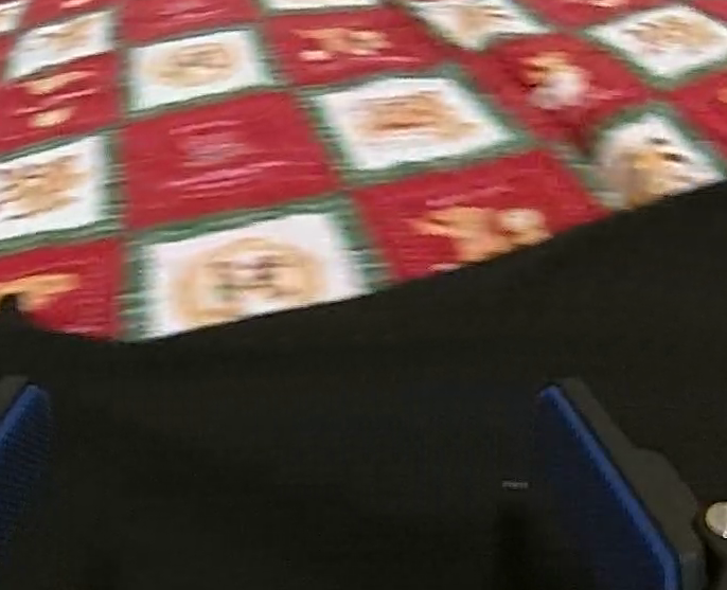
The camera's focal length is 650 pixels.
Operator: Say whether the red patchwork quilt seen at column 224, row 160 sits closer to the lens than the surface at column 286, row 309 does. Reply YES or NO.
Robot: NO
